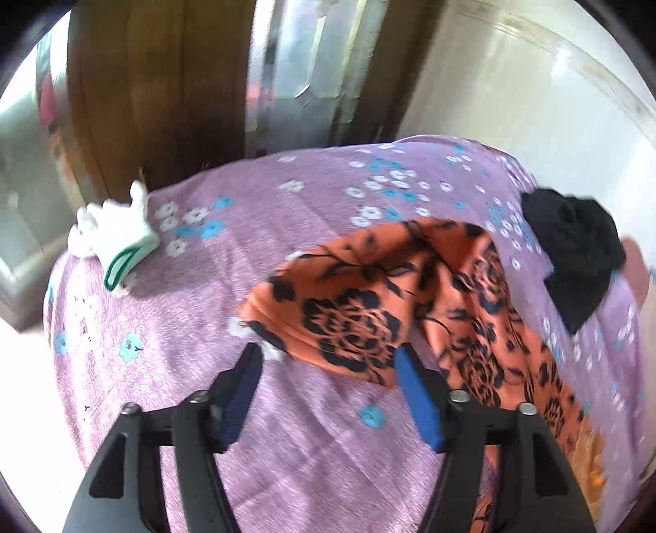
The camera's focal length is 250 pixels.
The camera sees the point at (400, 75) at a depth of 593 millimeters.
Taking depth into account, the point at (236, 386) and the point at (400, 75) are 921 millimeters apart.
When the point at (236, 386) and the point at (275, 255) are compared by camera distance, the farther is the point at (275, 255).
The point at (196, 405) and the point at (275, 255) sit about 144 millimeters from each other.
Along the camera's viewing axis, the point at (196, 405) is 66 millimeters out.
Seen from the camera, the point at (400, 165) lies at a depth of 333 millimeters.
